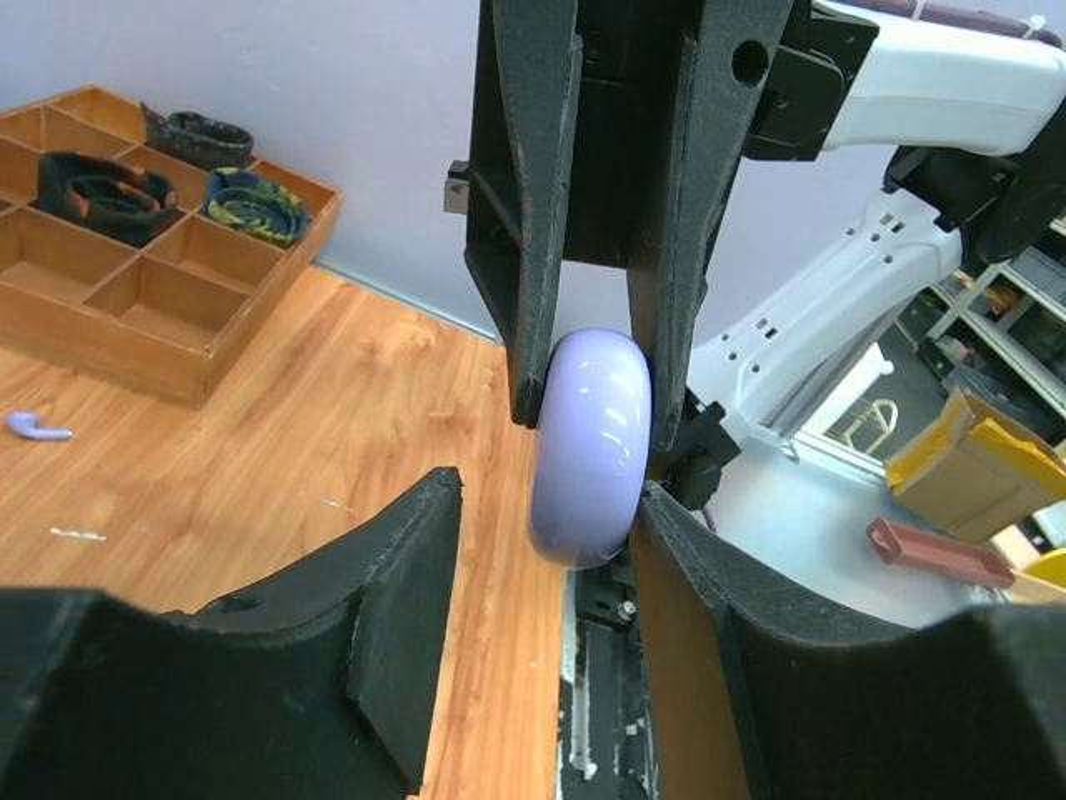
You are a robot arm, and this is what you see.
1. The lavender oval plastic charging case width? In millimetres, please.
About 19 millimetres.
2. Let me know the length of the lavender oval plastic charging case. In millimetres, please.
About 44 millimetres.
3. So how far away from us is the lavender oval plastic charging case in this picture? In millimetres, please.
About 111 millimetres.
